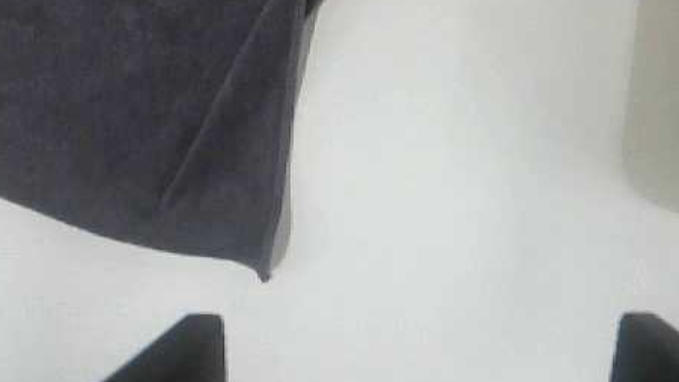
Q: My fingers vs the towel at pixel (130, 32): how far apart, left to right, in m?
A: The TCP must translate sideways to align with the towel at pixel (130, 32), by 0.14 metres to the left.
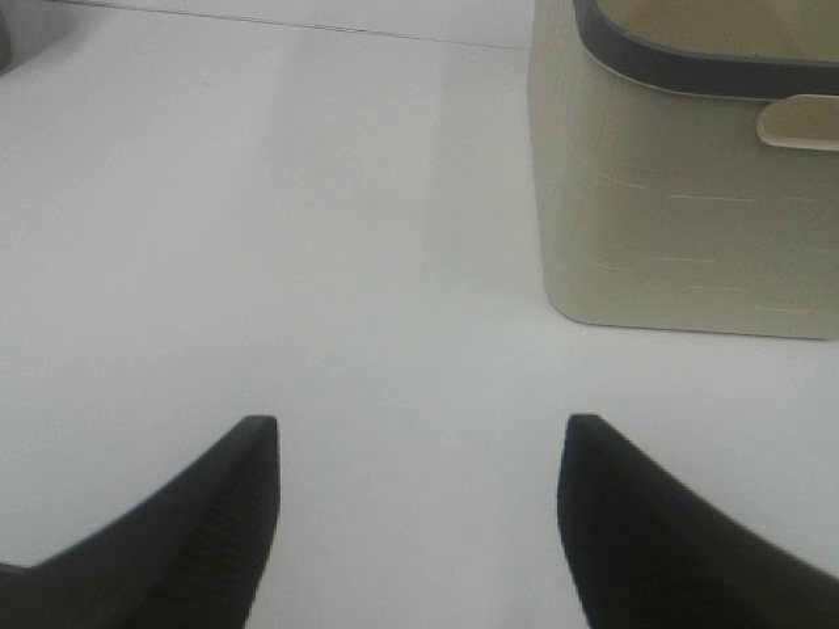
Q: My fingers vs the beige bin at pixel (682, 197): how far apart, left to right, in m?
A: The TCP must translate sideways to align with the beige bin at pixel (682, 197), by 0.14 metres to the right.
